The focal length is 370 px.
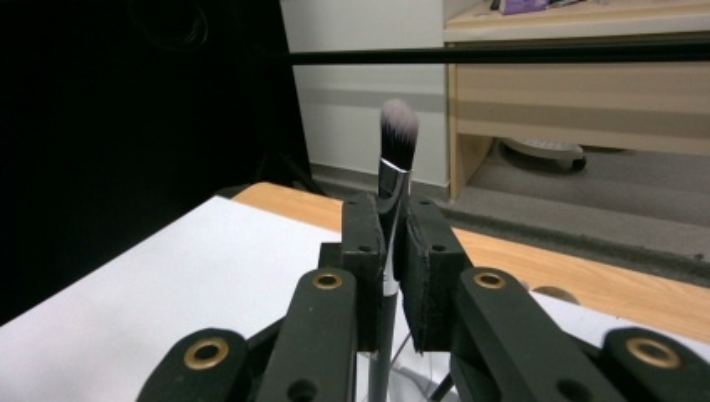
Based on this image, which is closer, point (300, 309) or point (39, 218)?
point (300, 309)

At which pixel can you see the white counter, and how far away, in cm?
[151, 293], 45.6 cm

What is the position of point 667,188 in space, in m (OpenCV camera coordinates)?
(1.302, -0.050, 1.499)

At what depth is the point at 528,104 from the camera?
1285mm

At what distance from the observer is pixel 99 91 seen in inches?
44.05

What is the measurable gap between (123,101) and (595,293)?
4.450 feet

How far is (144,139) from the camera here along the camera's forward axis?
126.6 cm

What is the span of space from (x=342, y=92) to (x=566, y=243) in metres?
1.10

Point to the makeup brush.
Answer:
(391, 168)

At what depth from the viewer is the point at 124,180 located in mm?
1233

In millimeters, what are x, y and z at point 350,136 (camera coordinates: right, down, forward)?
(-14, -309, 1757)

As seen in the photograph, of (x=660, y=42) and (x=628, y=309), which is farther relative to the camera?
(x=660, y=42)

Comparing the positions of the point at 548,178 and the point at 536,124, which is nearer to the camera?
the point at 536,124

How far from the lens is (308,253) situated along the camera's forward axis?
18.94 inches

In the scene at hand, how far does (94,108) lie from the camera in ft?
3.66

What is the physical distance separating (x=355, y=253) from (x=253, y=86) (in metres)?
1.53

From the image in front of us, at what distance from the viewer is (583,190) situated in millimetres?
1576

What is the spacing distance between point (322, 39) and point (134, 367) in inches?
56.02

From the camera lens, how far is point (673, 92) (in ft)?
3.44
